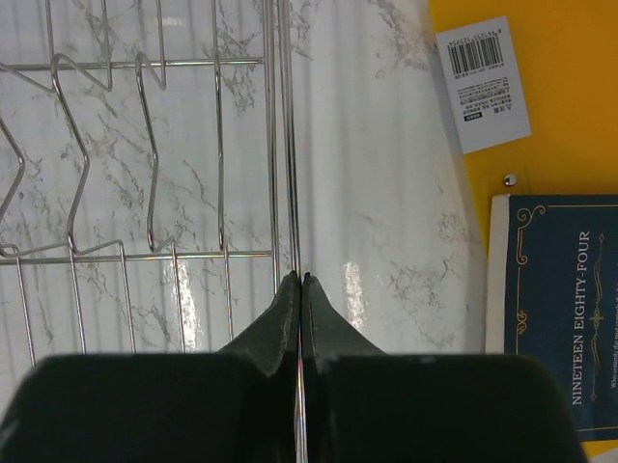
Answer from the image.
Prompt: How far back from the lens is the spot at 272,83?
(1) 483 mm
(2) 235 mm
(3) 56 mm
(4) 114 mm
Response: 2

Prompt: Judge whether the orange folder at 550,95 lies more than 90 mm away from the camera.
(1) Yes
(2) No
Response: 1

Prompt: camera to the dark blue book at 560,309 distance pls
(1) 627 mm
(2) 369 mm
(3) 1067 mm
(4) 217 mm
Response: 4

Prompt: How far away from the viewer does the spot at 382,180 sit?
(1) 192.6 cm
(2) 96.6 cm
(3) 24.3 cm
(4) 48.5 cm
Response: 3

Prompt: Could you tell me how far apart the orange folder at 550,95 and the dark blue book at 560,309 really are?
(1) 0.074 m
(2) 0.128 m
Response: 2

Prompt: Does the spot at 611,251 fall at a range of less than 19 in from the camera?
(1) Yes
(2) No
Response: 1

